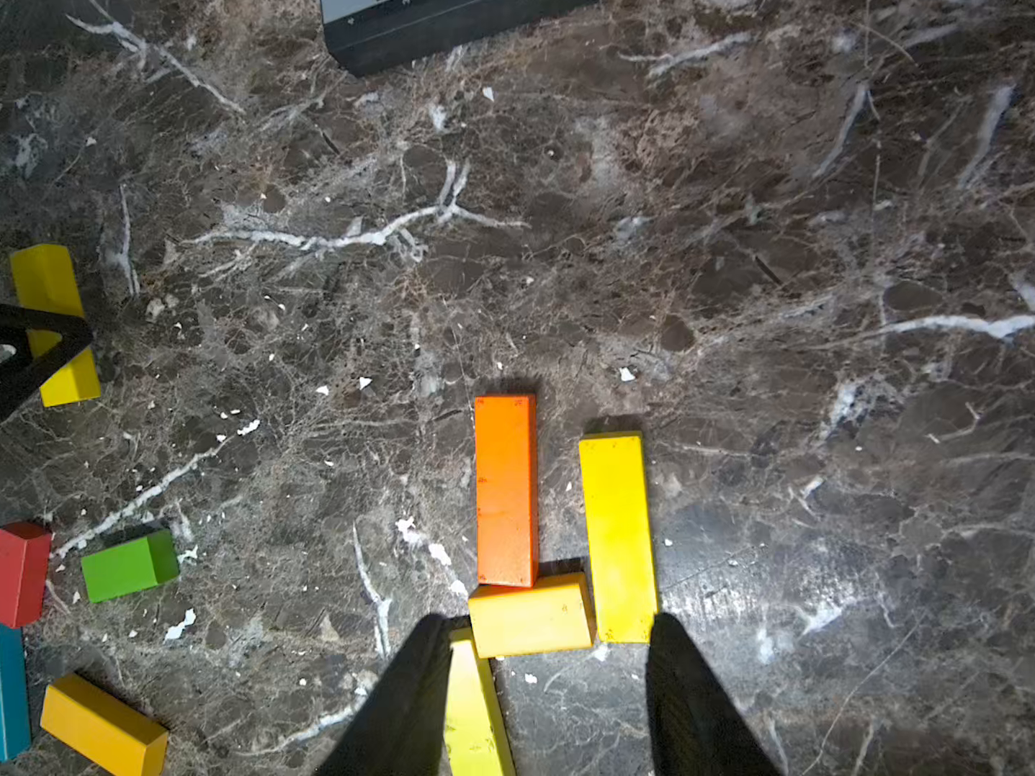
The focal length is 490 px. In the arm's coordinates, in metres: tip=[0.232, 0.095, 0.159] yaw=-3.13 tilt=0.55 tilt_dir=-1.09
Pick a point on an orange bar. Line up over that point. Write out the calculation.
Orange bar: pixel (504, 414)
Where the gripper would land: (624, 475)
Error right in the picture ≈ -0.060 m
Error up in the picture ≈ 0.025 m
Picture right, in the arm's axes = (cos(yaw), sin(yaw)) = (cos(-3.13), sin(-3.13)) = (-1.000, -0.012)
Picture up, in the arm's axes = (-sin(yaw), cos(yaw)) = (0.012, -1.000)
Move = error right · picture right + error up · picture up = -0.060 · (-1.000, -0.012) + 0.025 · (0.012, -1.000) = (0.060, -0.024) m
New position = tip + move = (0.232, 0.095) + (0.060, -0.024) = (0.292, 0.071) m
Length of the move = √(0.060² + (-0.024)²) = 0.065 m
Lined up already (within 0.02 m)? 0.065 ≥ 0.02, so no
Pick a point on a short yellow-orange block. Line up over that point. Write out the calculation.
Short yellow-orange block: pixel (538, 618)
Where the gripper would land: (624, 475)
Error right in the picture ≈ -0.042 m
Error up in the picture ≈ -0.069 m
Picture right, in the arm's axes = (cos(yaw), sin(yaw)) = (cos(-3.13), sin(-3.13)) = (-1.000, -0.012)
Picture up, in the arm's axes = (-sin(yaw), cos(yaw)) = (0.012, -1.000)
Move = error right · picture right + error up · picture up = -0.042 · (-1.000, -0.012) + (-0.069) · (0.012, -1.000) = (0.041, 0.070) m
New position = tip + move = (0.232, 0.095) + (0.041, 0.070) = (0.273, 0.165) m
Length of the move = √(0.041² + 0.070²) = 0.081 m
Lined up already (within 0.02 m)? 0.081 ≥ 0.02, so no
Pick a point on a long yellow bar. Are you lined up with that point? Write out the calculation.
Long yellow bar: pixel (43, 270)
Where the gripper would land: (624, 475)
Error right in the picture ≈ -0.338 m
Error up in the picture ≈ 0.097 m
Picture right, in the arm's axes = (cos(yaw), sin(yaw)) = (cos(-3.13), sin(-3.13)) = (-1.000, -0.012)
Picture up, in the arm's axes = (-sin(yaw), cos(yaw)) = (0.012, -1.000)
Move = error right · picture right + error up · picture up = -0.338 · (-1.000, -0.012) + 0.097 · (0.012, -1.000) = (0.339, -0.093) m
New position = tip + move = (0.232, 0.095) + (0.339, -0.093) = (0.571, 0.002) m
Length of the move = √(0.339² + (-0.093)²) = 0.352 m
Lined up (within 0.02 m)? 0.352 ≥ 0.02, so no
